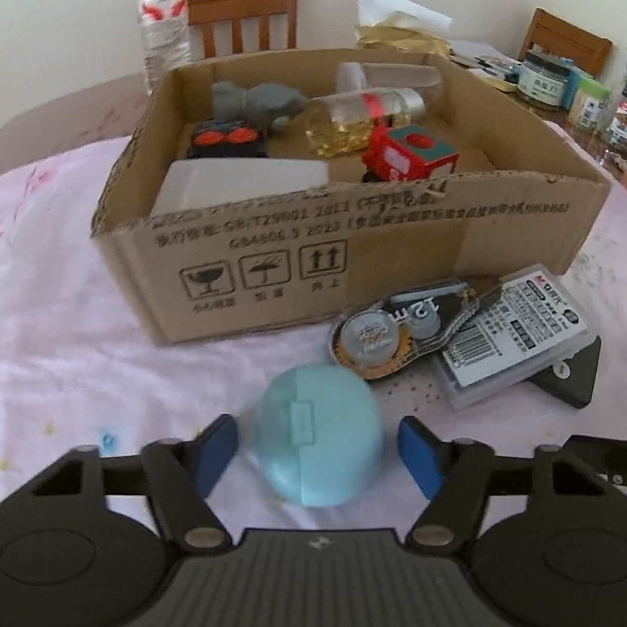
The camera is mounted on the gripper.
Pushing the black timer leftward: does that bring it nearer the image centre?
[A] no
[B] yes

[B] yes

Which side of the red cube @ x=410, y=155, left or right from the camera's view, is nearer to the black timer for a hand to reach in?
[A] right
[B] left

[A] right

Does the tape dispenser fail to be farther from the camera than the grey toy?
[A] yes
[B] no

[A] yes

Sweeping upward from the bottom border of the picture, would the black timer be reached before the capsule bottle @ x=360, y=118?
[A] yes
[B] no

[A] yes

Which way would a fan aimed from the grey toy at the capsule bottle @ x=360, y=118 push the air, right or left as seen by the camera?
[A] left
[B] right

[B] right

